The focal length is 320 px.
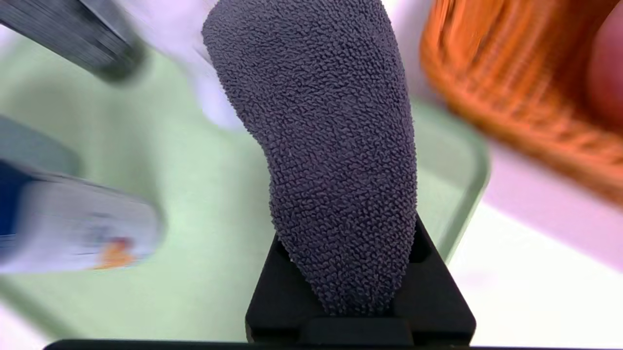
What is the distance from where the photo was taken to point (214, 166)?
0.24m

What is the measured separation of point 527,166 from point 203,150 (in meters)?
0.25

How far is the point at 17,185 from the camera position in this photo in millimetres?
120

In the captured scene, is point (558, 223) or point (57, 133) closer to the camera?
point (558, 223)

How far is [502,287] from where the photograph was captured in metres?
0.21

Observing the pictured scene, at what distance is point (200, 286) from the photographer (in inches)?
8.60

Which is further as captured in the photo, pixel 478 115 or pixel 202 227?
pixel 202 227

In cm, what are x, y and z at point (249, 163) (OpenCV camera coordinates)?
(-4.9, -1.2, 24.2)

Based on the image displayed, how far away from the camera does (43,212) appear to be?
0.417 ft

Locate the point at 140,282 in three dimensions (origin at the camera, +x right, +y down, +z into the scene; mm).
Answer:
(-121, 72, 220)

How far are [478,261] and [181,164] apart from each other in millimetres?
228

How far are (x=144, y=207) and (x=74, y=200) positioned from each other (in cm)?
6.9

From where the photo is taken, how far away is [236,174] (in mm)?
240

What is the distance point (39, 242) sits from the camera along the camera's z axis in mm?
129

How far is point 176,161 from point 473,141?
22.3 centimetres

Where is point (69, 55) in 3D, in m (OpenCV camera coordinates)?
(-0.164, -0.083, 0.211)

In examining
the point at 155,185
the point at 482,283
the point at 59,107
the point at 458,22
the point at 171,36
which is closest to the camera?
the point at 171,36

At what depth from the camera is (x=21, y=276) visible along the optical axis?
223mm

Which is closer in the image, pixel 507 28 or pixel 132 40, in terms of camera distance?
pixel 132 40

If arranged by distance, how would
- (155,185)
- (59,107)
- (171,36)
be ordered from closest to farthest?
(171,36) → (155,185) → (59,107)

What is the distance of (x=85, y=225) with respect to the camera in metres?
0.15

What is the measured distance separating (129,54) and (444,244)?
274 mm

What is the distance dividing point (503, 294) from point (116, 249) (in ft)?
0.81
